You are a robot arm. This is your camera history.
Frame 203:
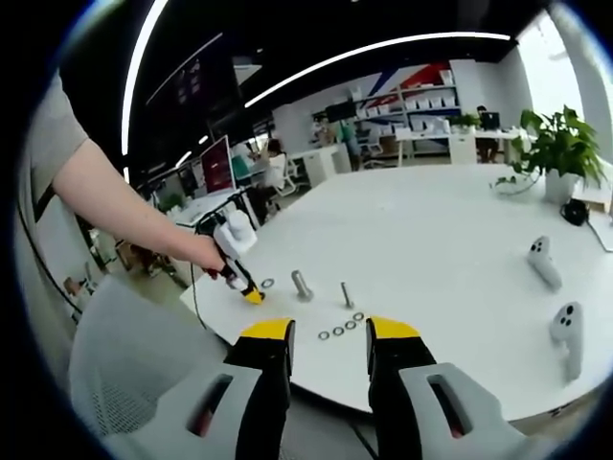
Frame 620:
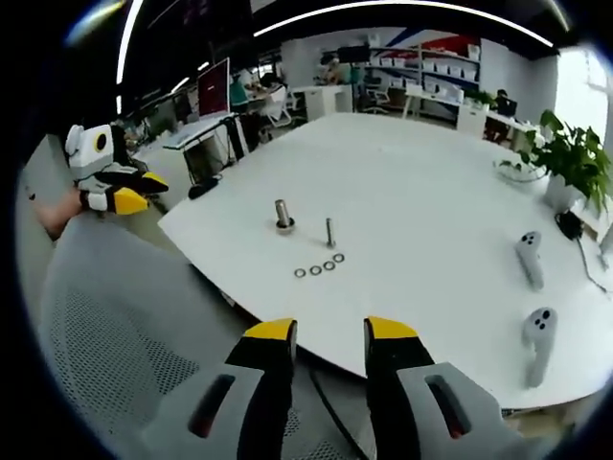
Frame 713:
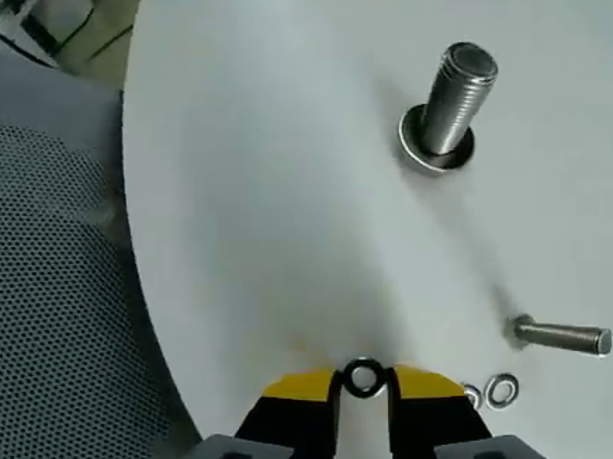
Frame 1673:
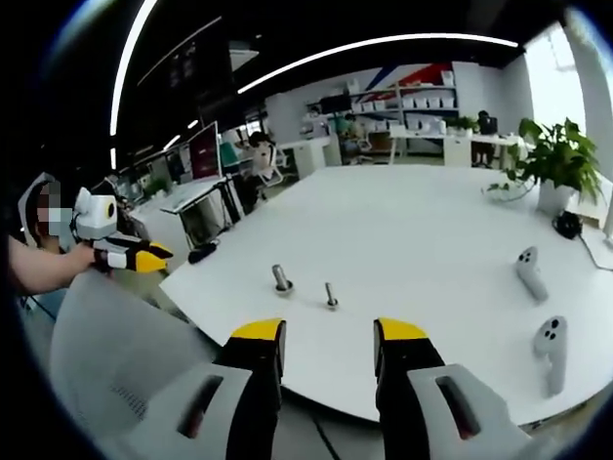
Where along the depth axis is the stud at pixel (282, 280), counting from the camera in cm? 38.5cm.
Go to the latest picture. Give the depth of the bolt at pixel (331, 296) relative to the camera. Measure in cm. Roughly 33.5cm from the viewpoint.
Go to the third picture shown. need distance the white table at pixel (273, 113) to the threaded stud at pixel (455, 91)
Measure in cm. It's about 10.2cm.
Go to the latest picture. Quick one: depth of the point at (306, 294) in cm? The depth is 39.1cm.
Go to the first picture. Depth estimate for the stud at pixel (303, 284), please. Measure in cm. 38.3cm or so.
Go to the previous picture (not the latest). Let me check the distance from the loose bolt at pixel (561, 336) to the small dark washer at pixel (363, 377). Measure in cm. approx 8.5cm
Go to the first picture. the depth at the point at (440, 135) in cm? About 242.1cm.
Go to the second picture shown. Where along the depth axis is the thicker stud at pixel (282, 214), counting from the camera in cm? Approximately 36.1cm.
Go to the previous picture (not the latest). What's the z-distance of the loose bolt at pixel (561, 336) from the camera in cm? Its depth is about 7.2cm.
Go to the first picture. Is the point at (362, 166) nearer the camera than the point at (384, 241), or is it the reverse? It looks like the point at (384, 241) is nearer.
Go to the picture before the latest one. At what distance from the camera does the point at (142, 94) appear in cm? The camera is 18.2cm from the point at (142, 94).
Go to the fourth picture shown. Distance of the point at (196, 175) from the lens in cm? Depth: 91.7cm.
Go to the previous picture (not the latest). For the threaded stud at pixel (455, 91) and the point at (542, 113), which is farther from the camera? The point at (542, 113).
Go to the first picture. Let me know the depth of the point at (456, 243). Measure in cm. 40.8cm from the camera.
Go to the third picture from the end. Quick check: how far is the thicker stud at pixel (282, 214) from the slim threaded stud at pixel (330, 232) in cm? Looks like 9.6cm.
